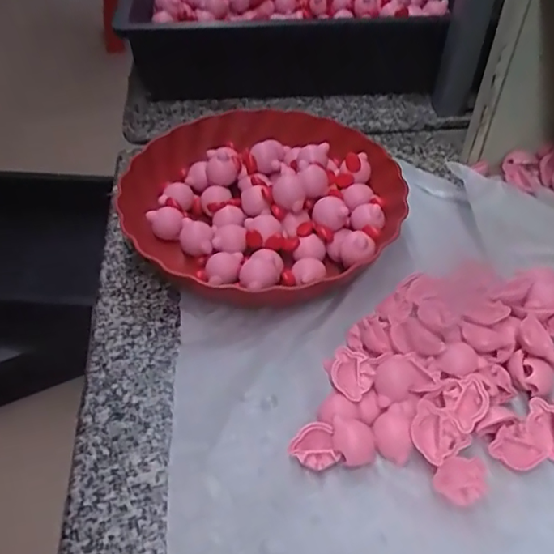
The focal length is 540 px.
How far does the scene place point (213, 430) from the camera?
14.30 inches

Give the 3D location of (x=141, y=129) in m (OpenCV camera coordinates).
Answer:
(-0.162, -0.175, 0.648)

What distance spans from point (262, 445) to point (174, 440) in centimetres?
5.8

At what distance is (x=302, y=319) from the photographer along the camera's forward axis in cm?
43.3

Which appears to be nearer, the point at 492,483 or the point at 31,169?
the point at 492,483

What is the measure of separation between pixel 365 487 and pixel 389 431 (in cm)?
3.9

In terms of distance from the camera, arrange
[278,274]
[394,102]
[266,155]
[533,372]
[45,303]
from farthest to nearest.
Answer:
[45,303]
[394,102]
[266,155]
[278,274]
[533,372]

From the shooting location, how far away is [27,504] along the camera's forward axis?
1393 mm

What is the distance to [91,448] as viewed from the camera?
0.36 m

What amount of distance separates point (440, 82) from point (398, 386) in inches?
16.34

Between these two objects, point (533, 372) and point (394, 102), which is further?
point (394, 102)

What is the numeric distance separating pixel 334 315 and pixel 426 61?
386 millimetres

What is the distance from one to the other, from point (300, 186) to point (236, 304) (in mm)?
118

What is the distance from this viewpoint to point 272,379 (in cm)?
39.5

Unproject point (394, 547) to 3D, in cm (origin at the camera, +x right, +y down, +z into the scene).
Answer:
(6.7, 15.5, 31.1)

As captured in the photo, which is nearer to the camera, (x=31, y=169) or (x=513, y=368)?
(x=513, y=368)

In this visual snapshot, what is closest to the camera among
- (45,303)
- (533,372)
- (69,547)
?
(69,547)

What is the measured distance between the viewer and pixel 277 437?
1.189ft

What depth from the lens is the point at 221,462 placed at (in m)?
0.35

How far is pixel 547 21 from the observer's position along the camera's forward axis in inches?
17.68

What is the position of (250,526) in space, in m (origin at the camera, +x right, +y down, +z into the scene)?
(-0.016, 0.149, 0.325)

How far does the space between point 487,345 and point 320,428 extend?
0.437 ft

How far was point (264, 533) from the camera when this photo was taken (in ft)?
1.05
